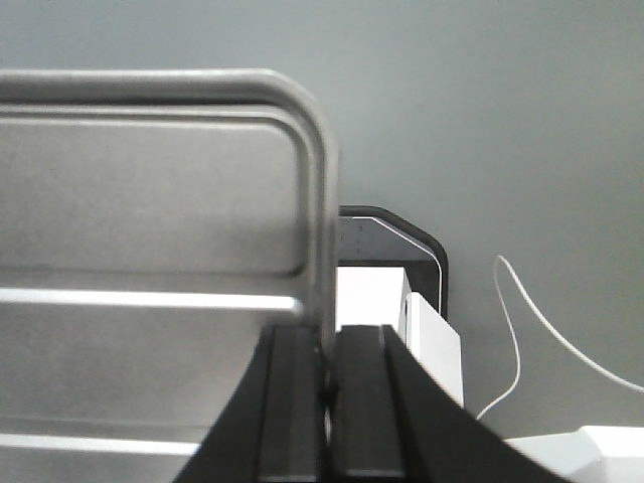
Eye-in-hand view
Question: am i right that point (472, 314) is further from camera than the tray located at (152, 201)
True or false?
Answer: True.

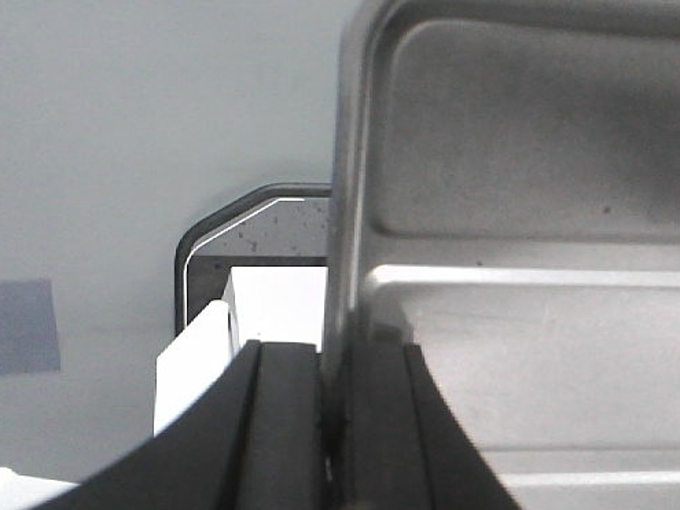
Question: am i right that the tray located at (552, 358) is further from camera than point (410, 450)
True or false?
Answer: True.

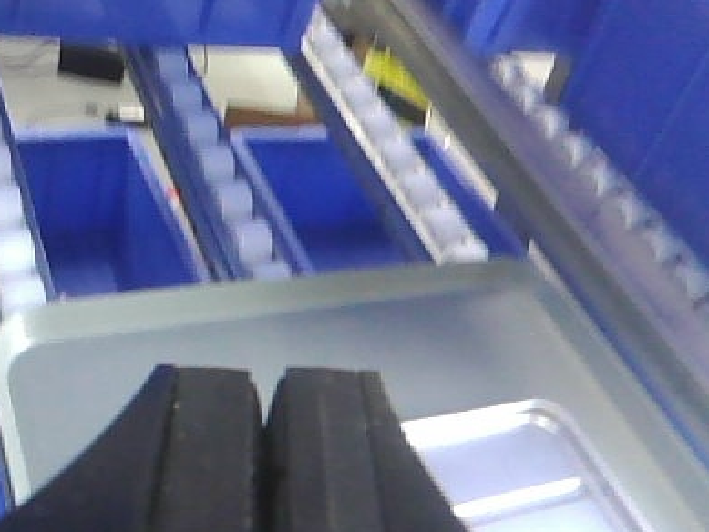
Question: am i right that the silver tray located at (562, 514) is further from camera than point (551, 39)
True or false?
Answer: False.

